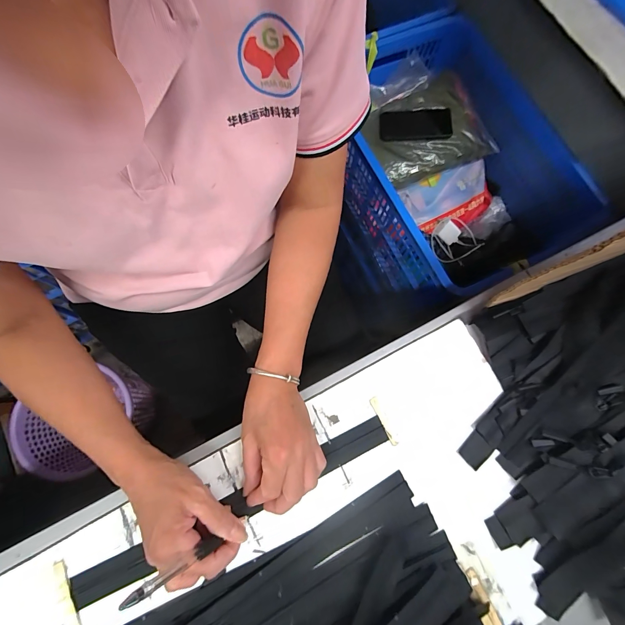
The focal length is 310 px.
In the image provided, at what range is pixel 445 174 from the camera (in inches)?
31.77

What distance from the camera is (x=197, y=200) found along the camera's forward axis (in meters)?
0.290

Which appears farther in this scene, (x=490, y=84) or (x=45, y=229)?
(x=490, y=84)

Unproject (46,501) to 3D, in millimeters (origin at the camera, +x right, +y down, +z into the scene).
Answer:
(-700, 499, 827)

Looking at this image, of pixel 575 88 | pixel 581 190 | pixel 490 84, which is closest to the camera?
pixel 575 88

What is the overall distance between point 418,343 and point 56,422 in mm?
402

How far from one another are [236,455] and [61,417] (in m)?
0.175

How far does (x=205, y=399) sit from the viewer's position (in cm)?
51.0

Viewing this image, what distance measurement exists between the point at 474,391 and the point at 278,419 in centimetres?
24.6

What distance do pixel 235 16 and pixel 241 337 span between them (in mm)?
438

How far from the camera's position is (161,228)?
0.299 meters

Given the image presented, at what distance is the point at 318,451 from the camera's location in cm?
34.0

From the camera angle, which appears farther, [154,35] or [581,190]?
[581,190]

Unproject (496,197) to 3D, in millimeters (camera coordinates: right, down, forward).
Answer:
(486, -304, 827)

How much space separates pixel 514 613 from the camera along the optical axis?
33.1 cm

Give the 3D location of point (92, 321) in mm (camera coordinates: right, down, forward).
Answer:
(-331, 13, 472)

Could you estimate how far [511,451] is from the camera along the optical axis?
370 millimetres

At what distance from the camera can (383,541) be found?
33.7 centimetres

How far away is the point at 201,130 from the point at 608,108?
0.706 metres

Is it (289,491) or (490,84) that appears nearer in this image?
(289,491)

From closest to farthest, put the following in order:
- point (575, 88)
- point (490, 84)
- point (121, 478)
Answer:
point (121, 478)
point (575, 88)
point (490, 84)

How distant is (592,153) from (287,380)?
75.2 cm

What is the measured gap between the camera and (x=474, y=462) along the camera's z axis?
0.367 meters
